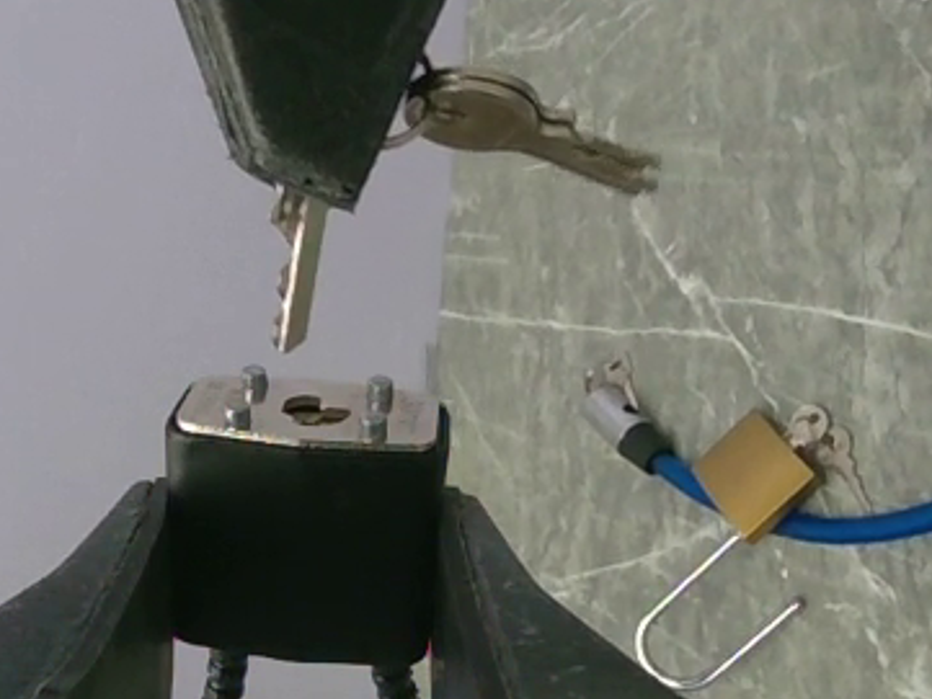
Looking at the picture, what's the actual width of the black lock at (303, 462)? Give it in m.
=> Approximately 0.032m.
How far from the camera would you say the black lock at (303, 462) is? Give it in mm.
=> About 129mm.
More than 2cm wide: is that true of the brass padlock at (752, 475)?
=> Yes.
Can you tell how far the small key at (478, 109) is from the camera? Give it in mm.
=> The depth is 127mm.
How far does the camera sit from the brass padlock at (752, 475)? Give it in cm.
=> That's 53.6cm.
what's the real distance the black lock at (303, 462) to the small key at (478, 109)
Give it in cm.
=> Best guess: 4.5cm.
